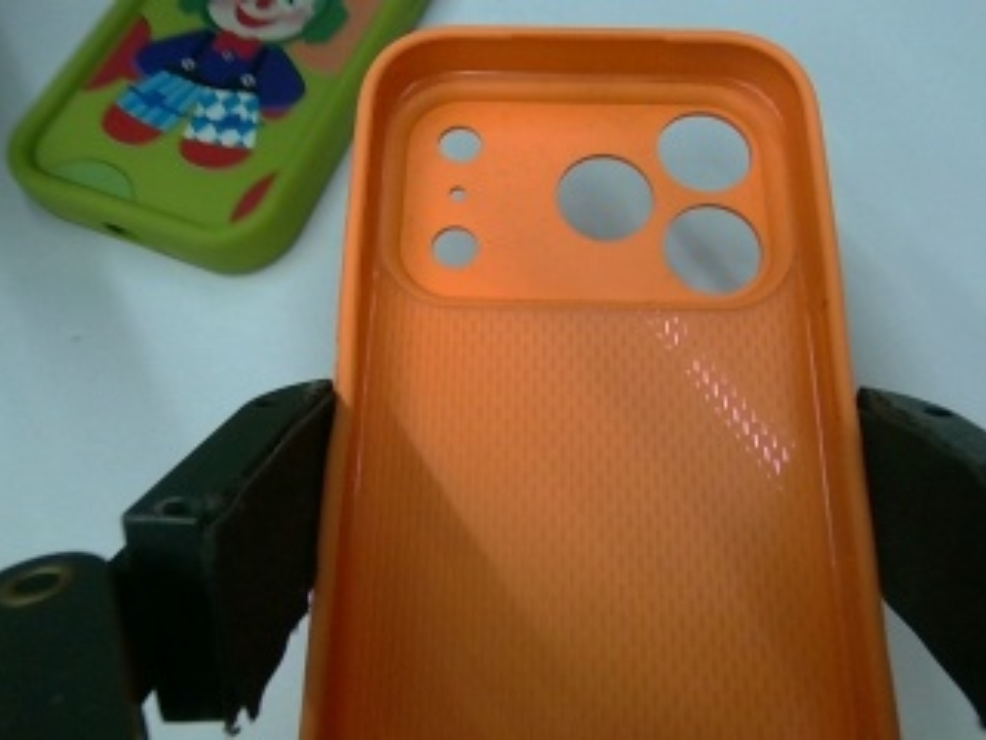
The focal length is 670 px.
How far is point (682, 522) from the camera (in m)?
0.09
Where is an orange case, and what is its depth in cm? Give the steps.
Location: (599, 578)
Edge pixels: (337, 382), (851, 382)
Span in pixels = 851 - 337 = 514 px
Actual span: about 6.6 cm
Distance = focal length * actual span / span in pixels = 670 * 6.6 / 514 = 8.6 cm
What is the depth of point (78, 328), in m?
0.16
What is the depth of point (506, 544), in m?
0.09
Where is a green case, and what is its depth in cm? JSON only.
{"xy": [180, 137], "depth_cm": 16.3}
